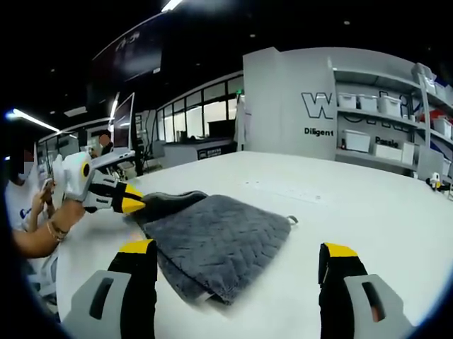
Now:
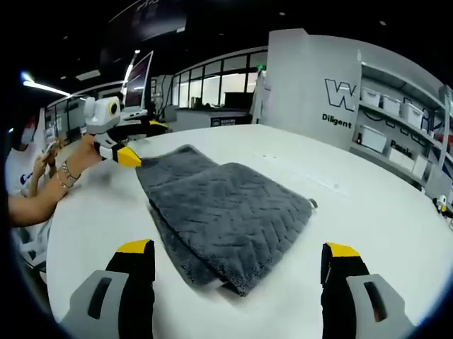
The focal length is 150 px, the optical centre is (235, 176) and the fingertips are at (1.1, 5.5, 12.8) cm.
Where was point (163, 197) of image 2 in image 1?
[157, 231]
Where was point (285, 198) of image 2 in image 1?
[263, 220]
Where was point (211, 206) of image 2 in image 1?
[197, 235]
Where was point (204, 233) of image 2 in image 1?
[191, 257]
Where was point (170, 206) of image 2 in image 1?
[163, 238]
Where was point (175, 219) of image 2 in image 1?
[168, 248]
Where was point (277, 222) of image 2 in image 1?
[253, 242]
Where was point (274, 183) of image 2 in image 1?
[252, 208]
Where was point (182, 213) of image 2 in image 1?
[173, 243]
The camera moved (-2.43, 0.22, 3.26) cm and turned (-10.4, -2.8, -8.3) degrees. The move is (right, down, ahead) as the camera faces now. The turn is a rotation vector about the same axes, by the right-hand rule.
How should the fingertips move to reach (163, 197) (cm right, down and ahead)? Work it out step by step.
In image 1: (157, 231)
Lens distortion: too large to triangulate
Depth ≈ 17.9 cm
Right of the camera ≈ -9.3 cm
Down from the camera ≈ 2.8 cm
Offset = (right, down, depth) - fingertips = (-9.3, 2.8, 17.9) - (1.1, 5.5, 12.8) = (-10.4, -2.7, 5.1) cm
Between the fingers? no
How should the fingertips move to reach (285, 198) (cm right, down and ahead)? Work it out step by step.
In image 1: (263, 220)
Lens distortion: too large to triangulate
Depth ≈ 20.1 cm
Right of the camera ≈ 7.1 cm
Down from the camera ≈ 3.2 cm
Offset = (right, down, depth) - fingertips = (7.1, 3.2, 20.1) - (1.1, 5.5, 12.8) = (6.0, -2.3, 7.3) cm
Between the fingers? no
